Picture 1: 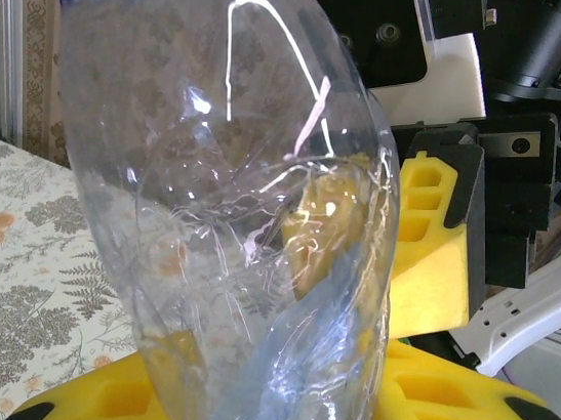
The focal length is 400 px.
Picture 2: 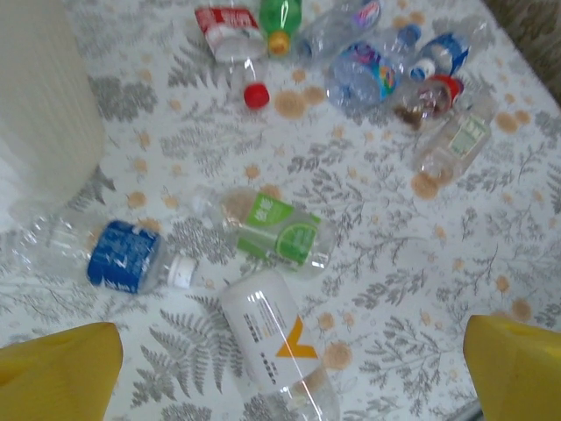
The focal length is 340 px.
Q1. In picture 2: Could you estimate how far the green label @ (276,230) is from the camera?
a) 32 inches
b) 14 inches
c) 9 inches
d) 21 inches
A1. b)

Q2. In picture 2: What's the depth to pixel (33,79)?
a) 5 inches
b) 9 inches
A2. b)

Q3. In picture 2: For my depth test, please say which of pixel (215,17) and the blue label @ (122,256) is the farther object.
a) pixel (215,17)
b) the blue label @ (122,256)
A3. a)

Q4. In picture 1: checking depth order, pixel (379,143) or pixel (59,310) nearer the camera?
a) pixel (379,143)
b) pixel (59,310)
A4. a)

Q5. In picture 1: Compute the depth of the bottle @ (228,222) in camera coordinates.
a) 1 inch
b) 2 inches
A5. b)

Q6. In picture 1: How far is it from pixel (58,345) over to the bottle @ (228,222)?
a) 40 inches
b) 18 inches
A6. b)

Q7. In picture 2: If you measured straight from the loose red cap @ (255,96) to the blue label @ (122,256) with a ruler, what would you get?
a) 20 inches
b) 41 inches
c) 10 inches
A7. c)

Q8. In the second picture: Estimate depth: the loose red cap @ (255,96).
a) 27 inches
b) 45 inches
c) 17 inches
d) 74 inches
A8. c)

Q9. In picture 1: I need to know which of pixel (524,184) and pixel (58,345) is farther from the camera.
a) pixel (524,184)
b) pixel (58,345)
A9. b)

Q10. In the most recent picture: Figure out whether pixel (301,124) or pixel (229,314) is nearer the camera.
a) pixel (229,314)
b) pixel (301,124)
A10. a)

